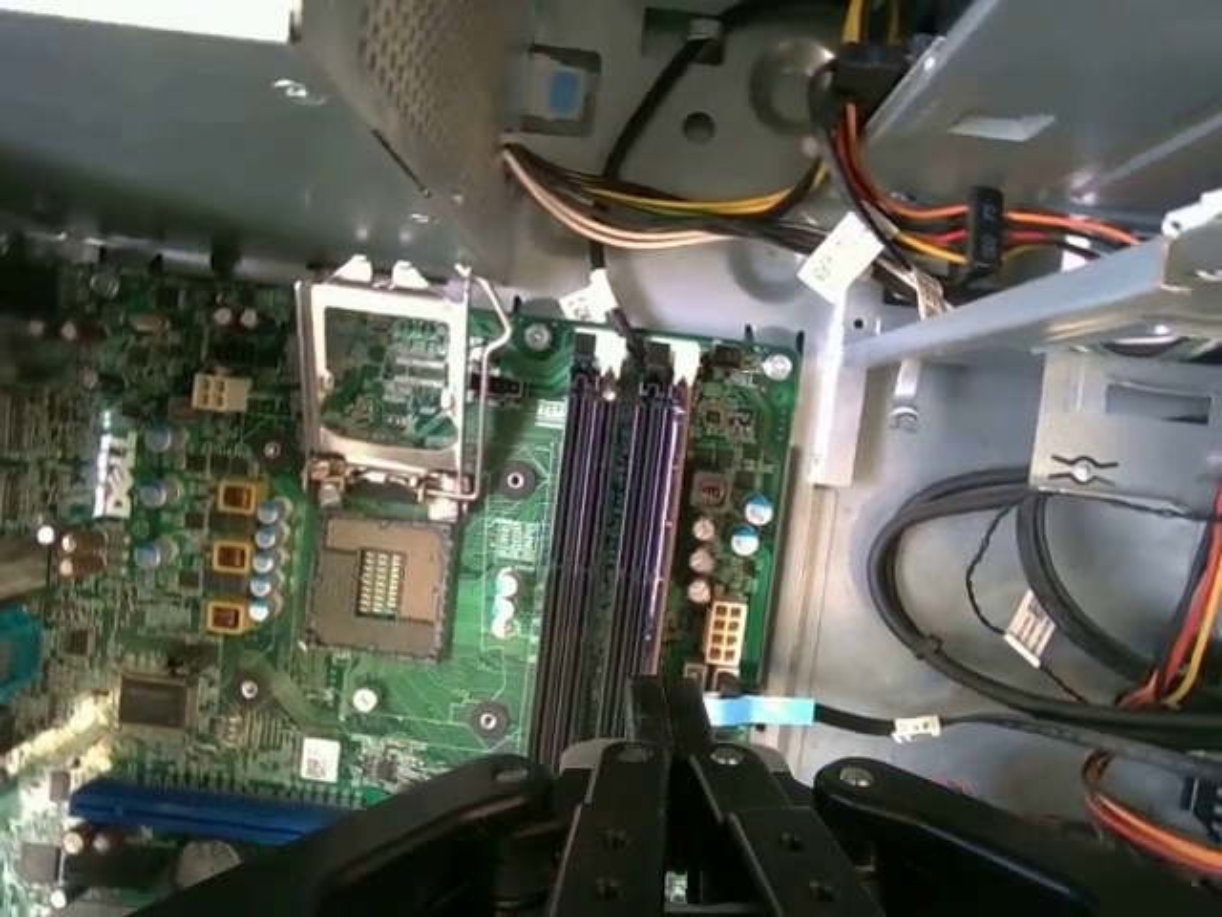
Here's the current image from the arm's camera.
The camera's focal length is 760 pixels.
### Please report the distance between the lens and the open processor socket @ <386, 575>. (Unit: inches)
approx. 9.1 inches

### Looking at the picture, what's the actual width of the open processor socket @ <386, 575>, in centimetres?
approx. 4.1 centimetres

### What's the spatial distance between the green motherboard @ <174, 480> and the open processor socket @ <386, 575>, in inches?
approx. 2.8 inches

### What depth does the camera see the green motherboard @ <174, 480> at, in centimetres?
approx. 22.8 centimetres

